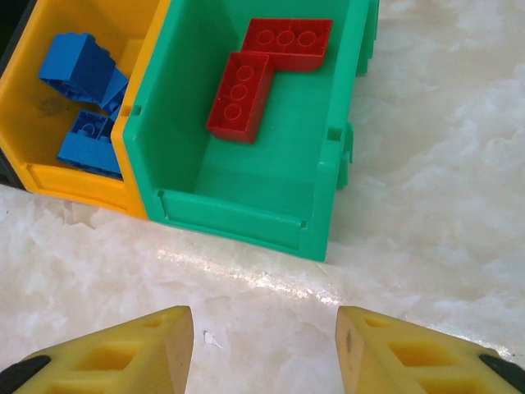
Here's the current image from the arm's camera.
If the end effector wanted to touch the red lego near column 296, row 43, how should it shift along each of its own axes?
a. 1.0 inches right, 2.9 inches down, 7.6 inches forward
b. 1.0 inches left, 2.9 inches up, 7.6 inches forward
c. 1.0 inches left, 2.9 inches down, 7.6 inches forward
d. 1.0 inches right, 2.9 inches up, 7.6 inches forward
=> d
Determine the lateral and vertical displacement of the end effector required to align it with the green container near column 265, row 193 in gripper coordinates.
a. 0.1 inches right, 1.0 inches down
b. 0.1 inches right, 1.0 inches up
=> a
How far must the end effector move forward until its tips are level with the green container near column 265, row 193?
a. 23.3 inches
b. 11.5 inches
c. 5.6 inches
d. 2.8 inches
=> c
